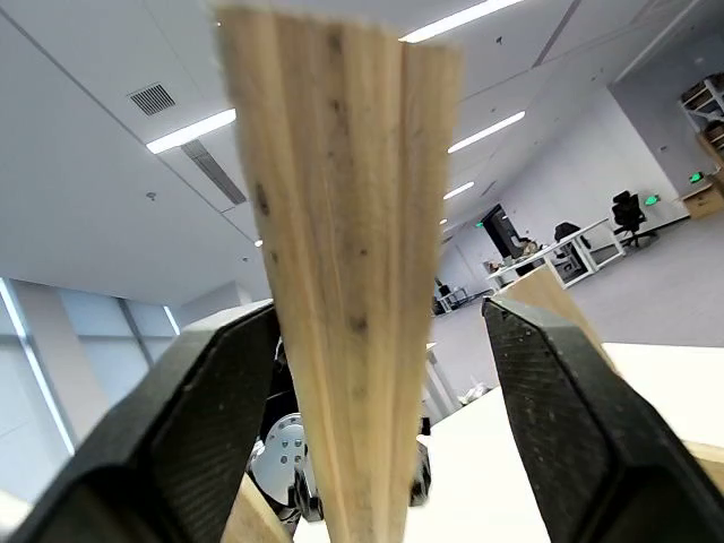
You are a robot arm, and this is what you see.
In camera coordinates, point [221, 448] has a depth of 2.7 inches.
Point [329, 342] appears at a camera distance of 3.1 inches.
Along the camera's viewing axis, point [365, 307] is 3.1 inches out.
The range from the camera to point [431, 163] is 2.8 inches.
